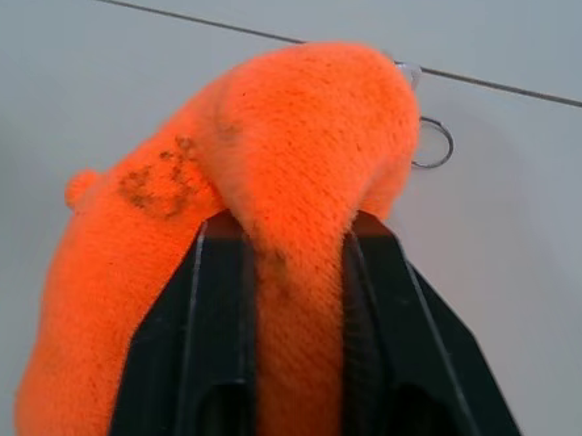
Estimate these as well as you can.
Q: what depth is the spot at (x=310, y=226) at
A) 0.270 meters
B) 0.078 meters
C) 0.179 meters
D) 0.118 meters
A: B
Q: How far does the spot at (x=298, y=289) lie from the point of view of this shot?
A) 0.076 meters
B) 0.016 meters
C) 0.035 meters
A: A
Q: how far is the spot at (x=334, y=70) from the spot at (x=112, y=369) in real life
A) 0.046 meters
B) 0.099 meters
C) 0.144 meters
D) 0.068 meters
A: D
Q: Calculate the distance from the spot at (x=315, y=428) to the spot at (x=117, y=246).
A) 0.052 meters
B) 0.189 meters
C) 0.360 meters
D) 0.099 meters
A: A
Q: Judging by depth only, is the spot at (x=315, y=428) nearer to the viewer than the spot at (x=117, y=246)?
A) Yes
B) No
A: A
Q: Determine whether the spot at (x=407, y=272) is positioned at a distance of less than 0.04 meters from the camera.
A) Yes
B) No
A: B
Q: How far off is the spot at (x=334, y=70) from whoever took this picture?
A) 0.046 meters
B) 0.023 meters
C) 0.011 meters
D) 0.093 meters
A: D
